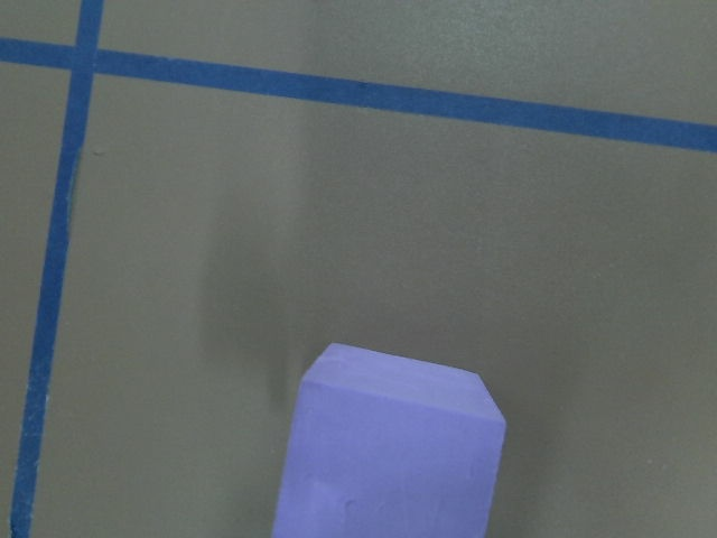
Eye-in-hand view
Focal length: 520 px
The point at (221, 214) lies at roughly 0.205 meters from the camera.
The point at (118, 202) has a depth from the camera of 0.209 meters.
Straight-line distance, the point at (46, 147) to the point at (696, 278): 0.260 meters.
